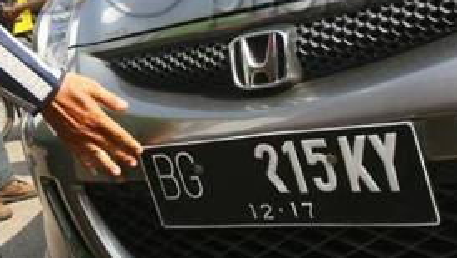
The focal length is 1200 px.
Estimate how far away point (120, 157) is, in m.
2.130
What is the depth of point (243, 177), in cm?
201.5
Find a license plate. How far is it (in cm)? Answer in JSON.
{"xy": [294, 180], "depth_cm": 195.8}
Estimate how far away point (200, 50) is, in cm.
213.7
